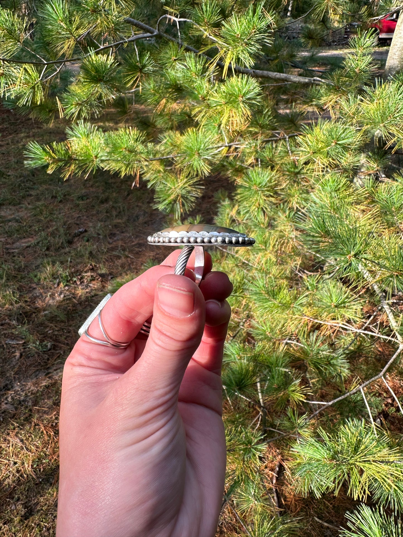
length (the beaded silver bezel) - 38 mm
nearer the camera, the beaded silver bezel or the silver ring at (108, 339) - The beaded silver bezel
